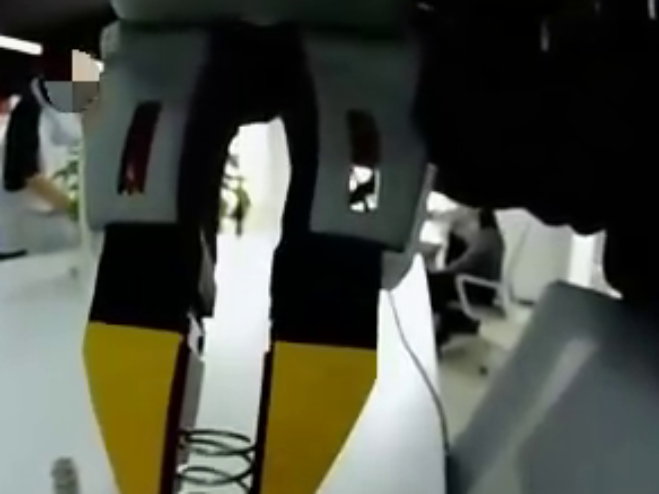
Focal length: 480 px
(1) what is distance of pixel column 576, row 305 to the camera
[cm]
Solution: about 31.4 cm
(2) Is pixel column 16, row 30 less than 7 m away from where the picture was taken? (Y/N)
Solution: Y
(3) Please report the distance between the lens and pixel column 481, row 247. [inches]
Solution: about 130.0 in
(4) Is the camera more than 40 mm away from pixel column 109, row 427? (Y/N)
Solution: Y
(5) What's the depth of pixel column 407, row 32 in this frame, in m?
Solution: about 0.121 m
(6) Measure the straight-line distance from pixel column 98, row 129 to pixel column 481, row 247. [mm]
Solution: about 3396 mm
